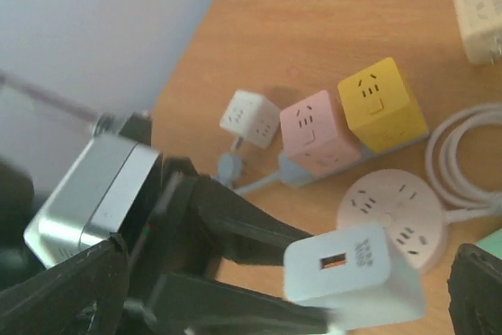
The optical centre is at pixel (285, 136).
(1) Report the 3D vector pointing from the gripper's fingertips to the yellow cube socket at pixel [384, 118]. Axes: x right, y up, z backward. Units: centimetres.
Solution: (8.6, 4.9, -21.5)
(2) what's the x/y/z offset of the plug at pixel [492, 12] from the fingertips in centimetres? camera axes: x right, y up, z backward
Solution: (19.0, 14.8, -22.6)
